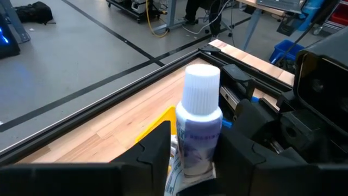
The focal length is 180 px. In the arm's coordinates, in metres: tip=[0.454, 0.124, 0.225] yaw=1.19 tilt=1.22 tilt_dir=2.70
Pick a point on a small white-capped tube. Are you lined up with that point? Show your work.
Small white-capped tube: at (198, 128)
Where the gripper would land if it went straight down: (191, 130)
Gap right in the picture ~ -0.004 m
Gap up in the picture ~ -0.020 m
Picture right, in the arm's axes = (cos(yaw), sin(yaw)) = (cos(1.19), sin(1.19)) = (0.372, 0.928)
Picture up, in the arm's axes = (-sin(yaw), cos(yaw)) = (-0.928, 0.372)
Move = gap right * picture right + gap up * picture up = -0.004 * (0.372, 0.928) + (-0.020) * (-0.928, 0.372) = (0.017, -0.011) m
New position = tip + move = (0.454, 0.124) + (0.017, -0.011) = (0.471, 0.113) m
Length of the move = sqrt(0.017**2 + (-0.011)**2) = 0.02025 m
Lined up (within 0.02 m)? 0.02025 >= 0.02, so no
